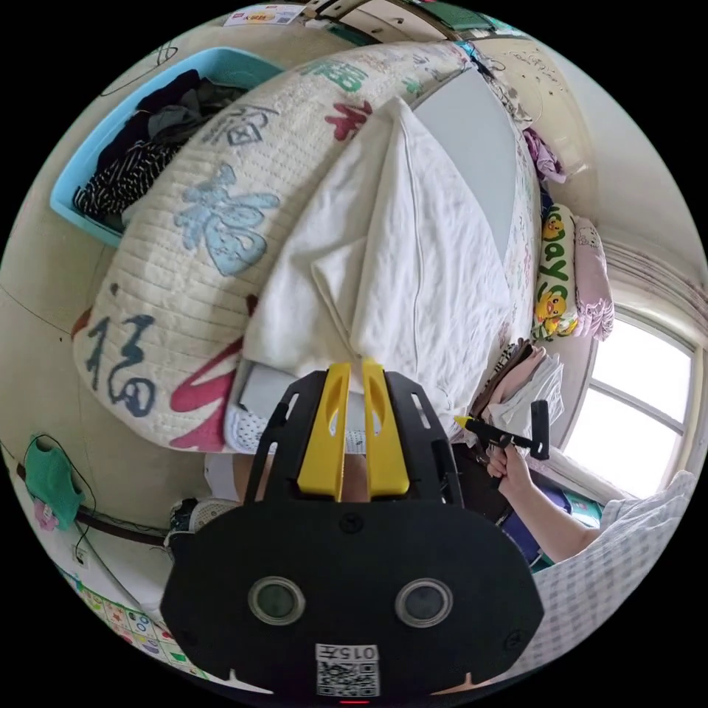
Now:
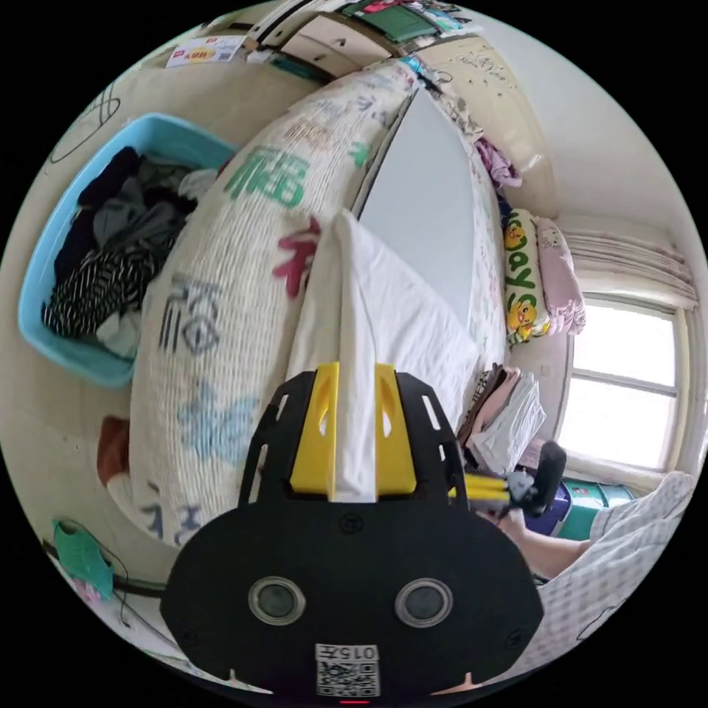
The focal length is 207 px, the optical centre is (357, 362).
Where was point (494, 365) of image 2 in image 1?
[520, 339]
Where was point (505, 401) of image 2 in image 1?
[528, 377]
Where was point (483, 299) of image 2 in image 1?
[518, 265]
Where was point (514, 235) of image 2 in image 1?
[553, 227]
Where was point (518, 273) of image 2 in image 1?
[552, 264]
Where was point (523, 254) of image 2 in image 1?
[559, 246]
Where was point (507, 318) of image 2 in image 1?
[536, 308]
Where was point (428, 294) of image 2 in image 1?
[471, 196]
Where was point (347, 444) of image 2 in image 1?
[371, 283]
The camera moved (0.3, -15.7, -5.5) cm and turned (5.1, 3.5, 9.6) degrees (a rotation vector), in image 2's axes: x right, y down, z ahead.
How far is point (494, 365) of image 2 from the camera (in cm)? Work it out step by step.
Match in image 1: (520, 339)
Lens distortion: too large to triangulate
Depth ~ 83.5 cm
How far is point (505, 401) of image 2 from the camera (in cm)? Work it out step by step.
Match in image 1: (528, 377)
Lens distortion: too large to triangulate
Depth ~ 71.5 cm
